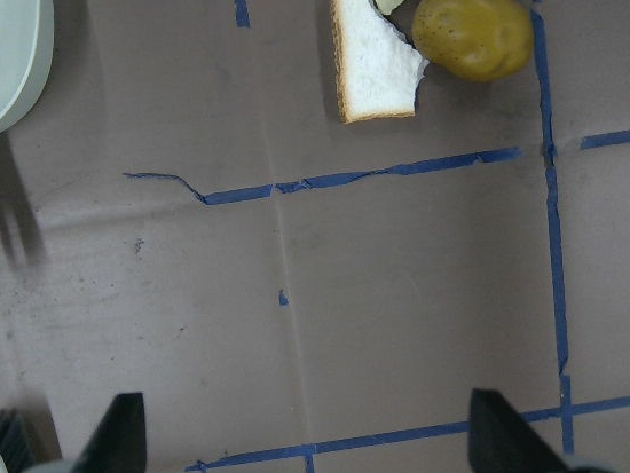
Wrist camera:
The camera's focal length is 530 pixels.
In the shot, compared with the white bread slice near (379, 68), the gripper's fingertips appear lower.
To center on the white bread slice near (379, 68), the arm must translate right.
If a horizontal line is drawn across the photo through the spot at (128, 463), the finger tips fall above it.
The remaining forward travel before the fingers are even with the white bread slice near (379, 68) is 28.0 cm.
